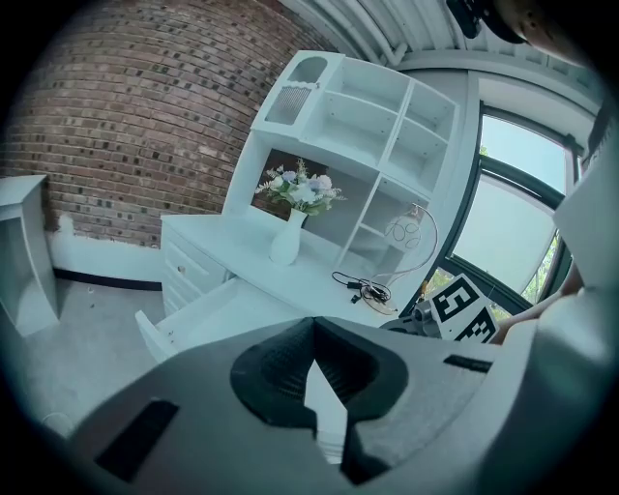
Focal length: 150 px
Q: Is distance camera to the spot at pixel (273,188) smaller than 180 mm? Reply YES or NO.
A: NO.
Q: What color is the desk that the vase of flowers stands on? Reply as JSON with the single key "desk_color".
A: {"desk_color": "white"}
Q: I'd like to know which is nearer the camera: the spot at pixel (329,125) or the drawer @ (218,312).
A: The drawer @ (218,312).
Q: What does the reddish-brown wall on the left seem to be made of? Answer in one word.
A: Brick
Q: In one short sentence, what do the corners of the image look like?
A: The corners are dark, as if seen through a round fisheye lens.
